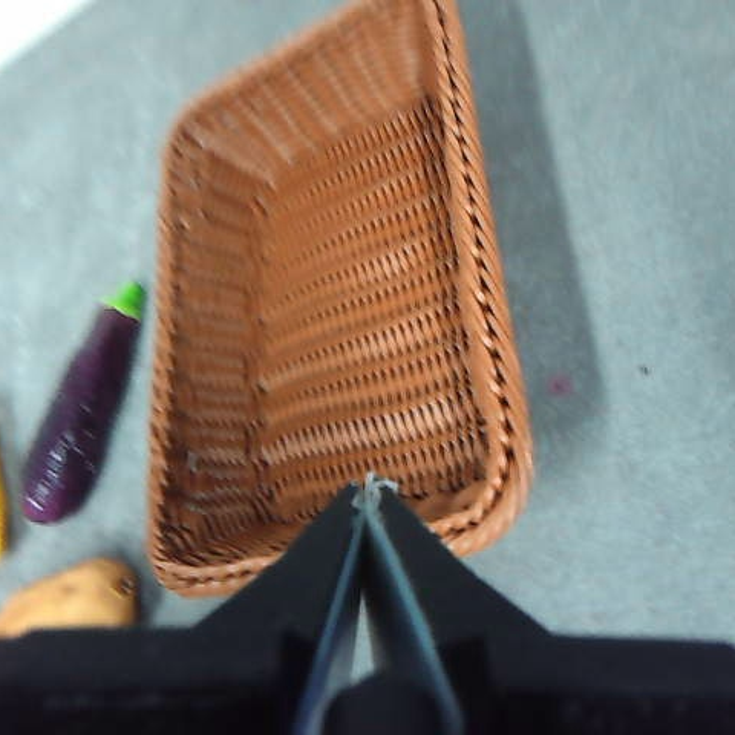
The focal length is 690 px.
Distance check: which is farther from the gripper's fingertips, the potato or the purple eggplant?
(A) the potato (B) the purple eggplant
B
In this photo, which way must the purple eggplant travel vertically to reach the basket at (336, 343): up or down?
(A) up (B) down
A
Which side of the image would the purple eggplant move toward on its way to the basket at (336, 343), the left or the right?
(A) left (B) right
B
